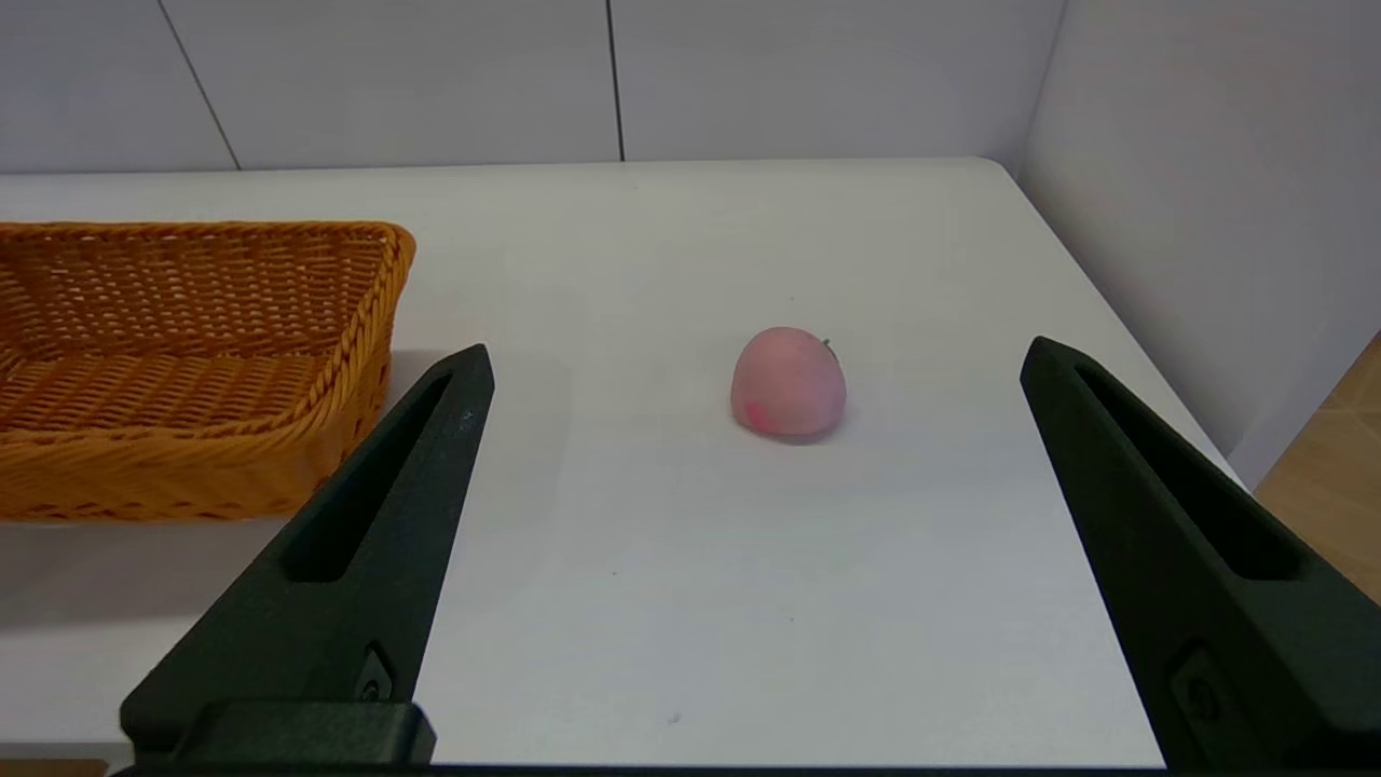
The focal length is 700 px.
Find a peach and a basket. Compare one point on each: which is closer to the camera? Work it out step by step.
Peach: pixel (788, 382), depth ≈ 37.8 cm
Basket: pixel (185, 356), depth ≈ 47.5 cm
Depths: 37.8 < 47.5
Answer: peach
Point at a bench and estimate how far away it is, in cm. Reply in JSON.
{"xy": [669, 604], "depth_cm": 32.4}
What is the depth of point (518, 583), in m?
0.338
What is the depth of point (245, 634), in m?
0.068
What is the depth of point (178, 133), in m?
0.728
